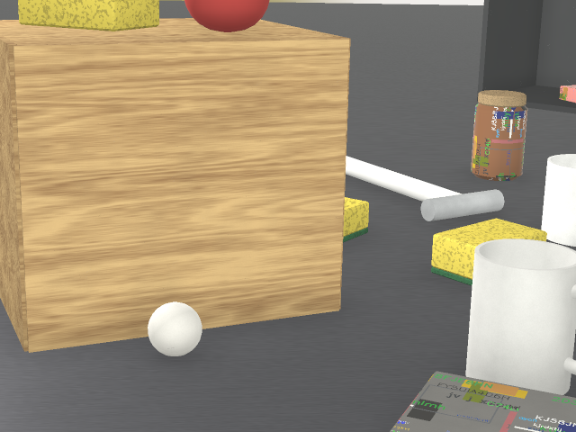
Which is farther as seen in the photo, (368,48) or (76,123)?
(368,48)

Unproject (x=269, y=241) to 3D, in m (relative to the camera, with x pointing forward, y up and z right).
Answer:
(0.863, -0.022, -0.016)

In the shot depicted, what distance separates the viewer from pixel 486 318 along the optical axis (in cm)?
73.7

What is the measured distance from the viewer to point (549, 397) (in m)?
0.703

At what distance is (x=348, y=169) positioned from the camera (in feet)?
4.640

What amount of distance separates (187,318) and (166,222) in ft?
0.279

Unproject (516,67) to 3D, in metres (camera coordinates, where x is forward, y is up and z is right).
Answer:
(2.232, 0.327, 0.504)

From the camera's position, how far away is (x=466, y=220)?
3.981ft

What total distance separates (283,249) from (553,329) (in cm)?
24.9

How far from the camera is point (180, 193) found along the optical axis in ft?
2.690

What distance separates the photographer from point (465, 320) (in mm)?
891

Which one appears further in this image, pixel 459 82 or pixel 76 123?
pixel 459 82

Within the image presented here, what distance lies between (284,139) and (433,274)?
0.838ft

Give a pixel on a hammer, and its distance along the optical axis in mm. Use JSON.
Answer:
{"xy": [421, 191], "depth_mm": 1281}

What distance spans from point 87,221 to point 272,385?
195 millimetres

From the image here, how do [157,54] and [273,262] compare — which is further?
[273,262]

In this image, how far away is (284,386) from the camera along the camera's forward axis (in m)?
0.752

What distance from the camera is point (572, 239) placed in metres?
1.118

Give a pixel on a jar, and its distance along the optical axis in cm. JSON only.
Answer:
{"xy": [499, 135], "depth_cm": 140.0}
